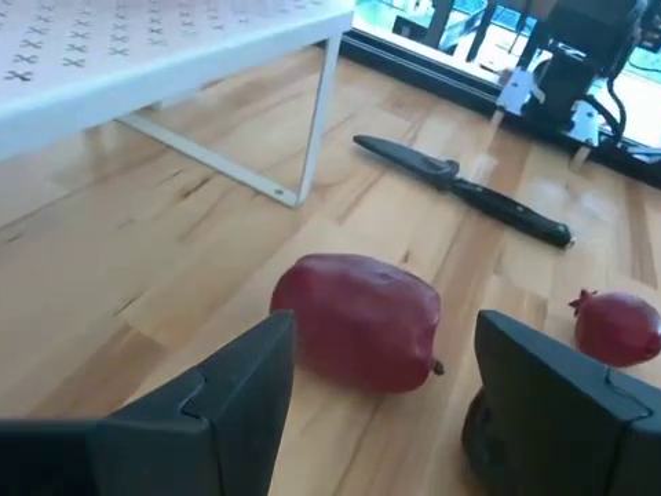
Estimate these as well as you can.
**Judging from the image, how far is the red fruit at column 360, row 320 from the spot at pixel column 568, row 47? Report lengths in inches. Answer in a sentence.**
A string stretched from the red fruit at column 360, row 320 to the spot at pixel column 568, row 47 would measure 17.5 in.

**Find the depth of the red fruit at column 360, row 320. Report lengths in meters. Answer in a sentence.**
Relative to the camera, the red fruit at column 360, row 320 sits at a depth of 0.199 m.

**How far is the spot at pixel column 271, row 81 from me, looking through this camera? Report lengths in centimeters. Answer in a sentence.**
The distance between the lens and the spot at pixel column 271, row 81 is 48.2 cm.

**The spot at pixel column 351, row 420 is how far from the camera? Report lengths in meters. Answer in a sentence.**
Looking through the camera, the spot at pixel column 351, row 420 is about 0.213 m away.

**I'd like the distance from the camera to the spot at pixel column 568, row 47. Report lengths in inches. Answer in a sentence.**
The spot at pixel column 568, row 47 lies at roughly 18.6 in from the camera.

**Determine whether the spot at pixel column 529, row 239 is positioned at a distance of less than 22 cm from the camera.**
no

